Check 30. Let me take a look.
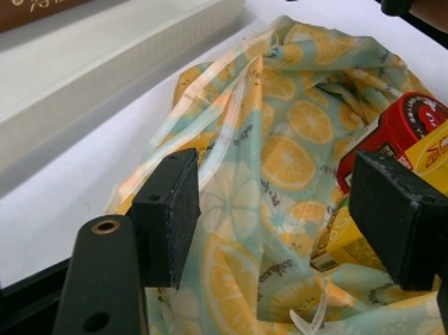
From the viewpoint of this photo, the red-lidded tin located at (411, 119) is 18.4 cm away.
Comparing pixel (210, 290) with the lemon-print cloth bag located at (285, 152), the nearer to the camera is pixel (210, 290).
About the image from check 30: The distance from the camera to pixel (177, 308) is 12.2 cm.
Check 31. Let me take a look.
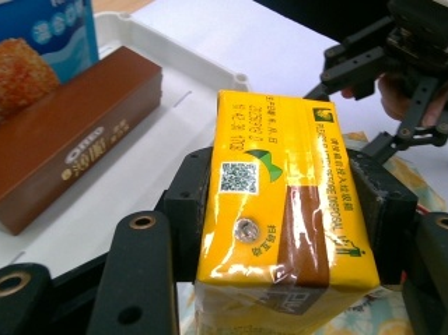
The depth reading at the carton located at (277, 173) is 8.6 cm.
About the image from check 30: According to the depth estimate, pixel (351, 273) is 14.3 cm from the camera.
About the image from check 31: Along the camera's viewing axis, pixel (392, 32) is 21.6 cm out.
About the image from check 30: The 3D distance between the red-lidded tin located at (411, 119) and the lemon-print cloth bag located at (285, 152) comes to 8.8 cm.
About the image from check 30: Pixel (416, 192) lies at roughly 7.2 cm from the camera.
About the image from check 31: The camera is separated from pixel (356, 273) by 7.0 cm.
